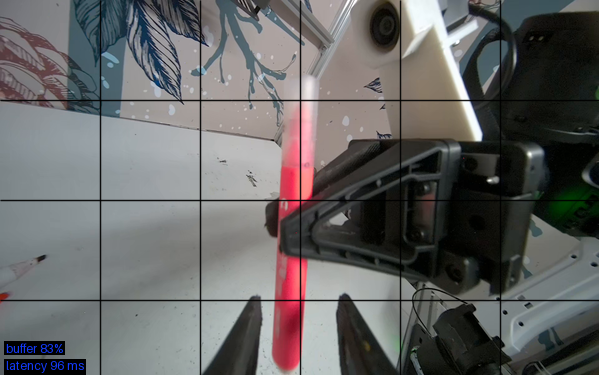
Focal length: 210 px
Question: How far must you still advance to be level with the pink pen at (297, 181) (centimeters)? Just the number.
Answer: 2.3

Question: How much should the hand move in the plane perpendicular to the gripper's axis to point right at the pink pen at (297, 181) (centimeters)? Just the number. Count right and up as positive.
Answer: (+0.0, +4.6)

